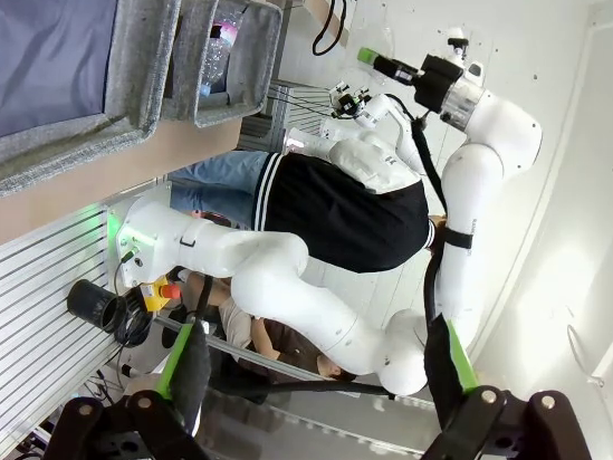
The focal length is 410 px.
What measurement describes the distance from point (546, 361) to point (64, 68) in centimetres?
291.6

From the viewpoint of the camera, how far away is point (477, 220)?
600 millimetres

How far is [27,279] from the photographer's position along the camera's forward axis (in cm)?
57.5

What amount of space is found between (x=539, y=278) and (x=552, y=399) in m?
3.325

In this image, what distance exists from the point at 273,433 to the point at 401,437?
107.8 cm

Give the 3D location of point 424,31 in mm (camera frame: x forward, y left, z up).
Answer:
(3103, -1031, 1696)

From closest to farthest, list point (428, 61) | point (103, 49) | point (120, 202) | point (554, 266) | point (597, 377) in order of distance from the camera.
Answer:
1. point (103, 49)
2. point (428, 61)
3. point (120, 202)
4. point (597, 377)
5. point (554, 266)

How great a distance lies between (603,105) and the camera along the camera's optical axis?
2404mm

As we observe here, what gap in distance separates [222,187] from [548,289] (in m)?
2.468

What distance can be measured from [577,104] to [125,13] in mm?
3700

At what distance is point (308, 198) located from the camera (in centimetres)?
146.1

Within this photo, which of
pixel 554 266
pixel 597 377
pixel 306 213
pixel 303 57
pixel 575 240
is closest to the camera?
pixel 306 213

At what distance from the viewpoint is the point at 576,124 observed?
2.866 metres

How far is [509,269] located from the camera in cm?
337.6

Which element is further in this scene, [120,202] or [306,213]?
[306,213]

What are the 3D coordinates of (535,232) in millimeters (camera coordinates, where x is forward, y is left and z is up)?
(3233, -2048, -30)

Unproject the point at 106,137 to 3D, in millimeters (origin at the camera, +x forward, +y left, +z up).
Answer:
(436, 239, 110)

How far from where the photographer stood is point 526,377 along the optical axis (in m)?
2.487

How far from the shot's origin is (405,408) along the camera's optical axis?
331.7 cm

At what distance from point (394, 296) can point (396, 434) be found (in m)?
1.256

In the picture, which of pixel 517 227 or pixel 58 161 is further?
pixel 517 227

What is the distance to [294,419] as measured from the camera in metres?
3.100

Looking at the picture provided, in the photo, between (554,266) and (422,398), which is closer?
(554,266)
